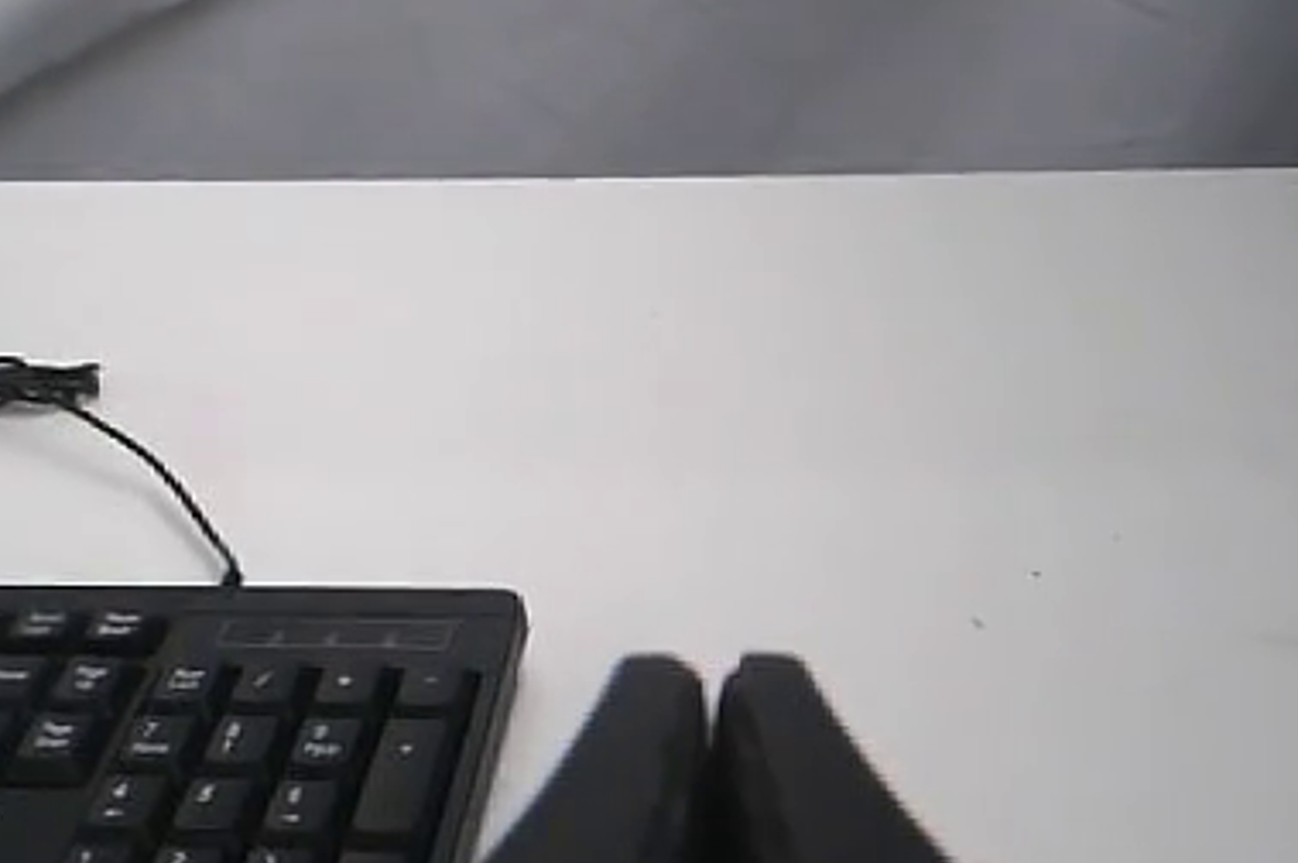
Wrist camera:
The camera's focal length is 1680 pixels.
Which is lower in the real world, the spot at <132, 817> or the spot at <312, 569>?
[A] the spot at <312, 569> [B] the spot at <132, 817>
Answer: A
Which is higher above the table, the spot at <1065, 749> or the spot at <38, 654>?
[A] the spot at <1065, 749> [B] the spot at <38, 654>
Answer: B
